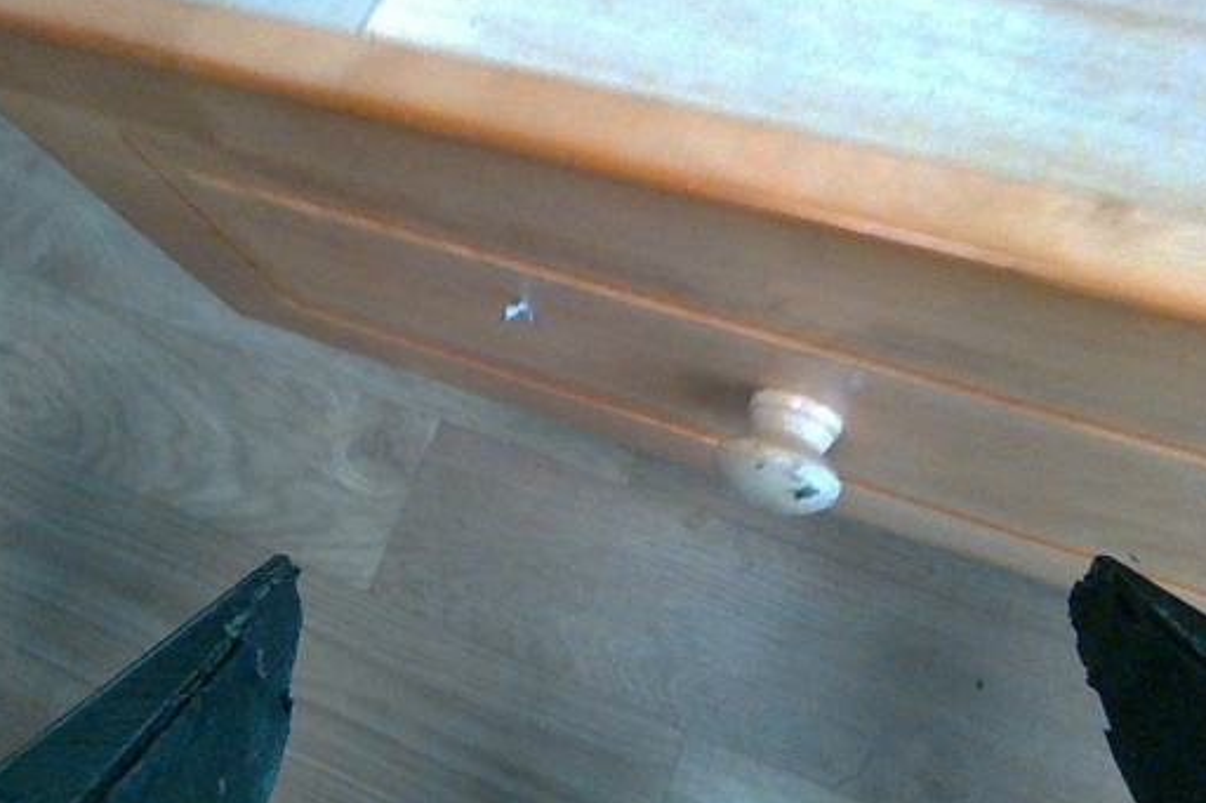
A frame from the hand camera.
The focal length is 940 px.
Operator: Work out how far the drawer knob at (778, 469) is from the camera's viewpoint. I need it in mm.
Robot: The camera is 172 millimeters from the drawer knob at (778, 469).
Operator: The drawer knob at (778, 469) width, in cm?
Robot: Roughly 2.0 centimeters.
